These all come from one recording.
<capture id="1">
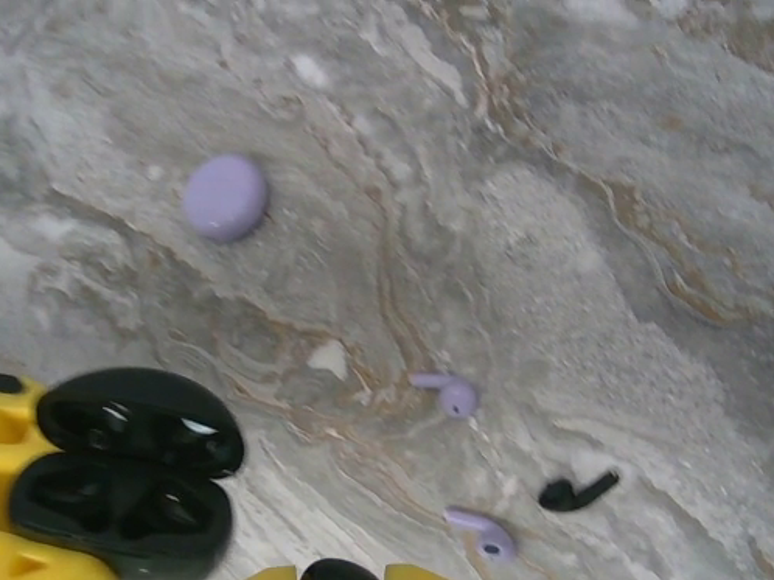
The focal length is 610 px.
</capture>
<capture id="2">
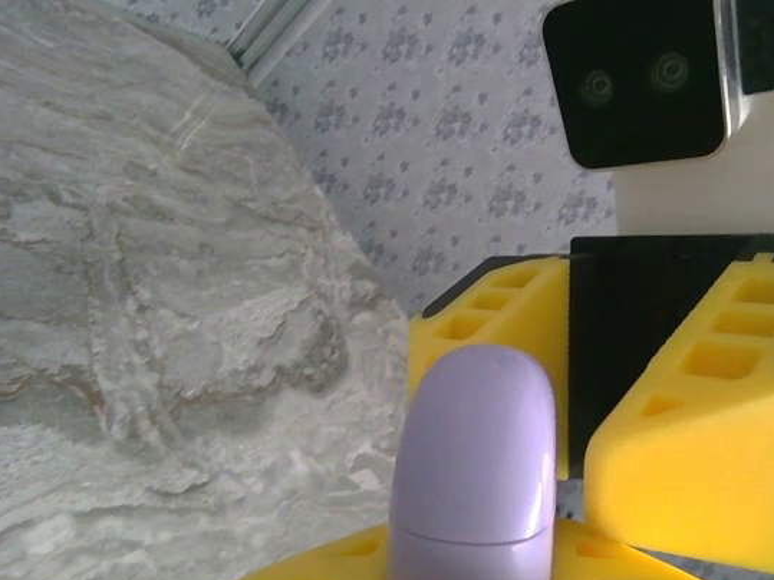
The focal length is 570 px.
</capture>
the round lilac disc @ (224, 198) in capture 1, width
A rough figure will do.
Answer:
Looks like 2 inches.
